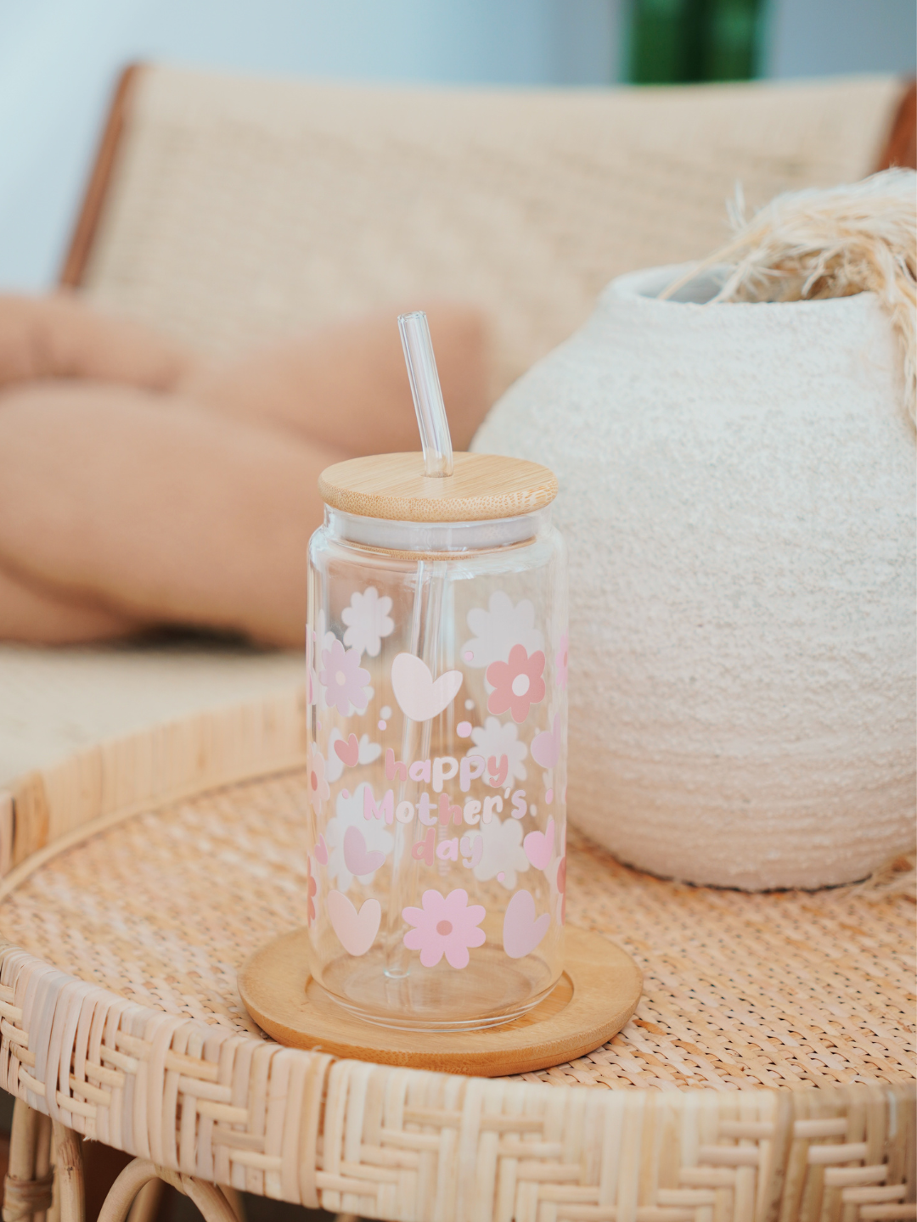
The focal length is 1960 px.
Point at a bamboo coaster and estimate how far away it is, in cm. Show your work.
Position in the image: (477, 1054)
Endpoints: (250, 1013), (631, 1013)
Size in the image = 631 - 250 = 381 px
True size ≈ 11.1 cm
Depth = focal length * true size / size in the image = 1960 * 11.1 / 381 = 57.1 cm
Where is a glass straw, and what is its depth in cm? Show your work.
Position in the image: (419, 624)
Endpoints: (400, 1000), (424, 316)
Size in the image = sqrt((424 - 400)^2 + (1000 - 316)^2) = 684 px
True size ≈ 19.5 cm
Depth = focal length * true size / size in the image = 1960 * 19.5 / 684 = 55.9 cm
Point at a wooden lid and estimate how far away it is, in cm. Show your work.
Position in the image: (438, 493)
Endpoints: (318, 488), (555, 488)
Size in the image = 555 - 318 = 237 px
True size ≈ 6.5 cm
Depth = focal length * true size / size in the image = 1960 * 6.5 / 237 = 53.8 cm
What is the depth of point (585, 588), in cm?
63.4
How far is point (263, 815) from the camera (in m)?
0.753
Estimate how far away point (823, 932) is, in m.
0.654
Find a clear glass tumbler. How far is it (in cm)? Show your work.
Position in the image: (439, 743)
Endpoints: (434, 1027), (458, 455)
Size in the image = sqrt((458 - 434)^2 + (1027 - 455)^2) = 573 px
True size ≈ 16.4 cm
Depth = focal length * true size / size in the image = 1960 * 16.4 / 573 = 56.1 cm
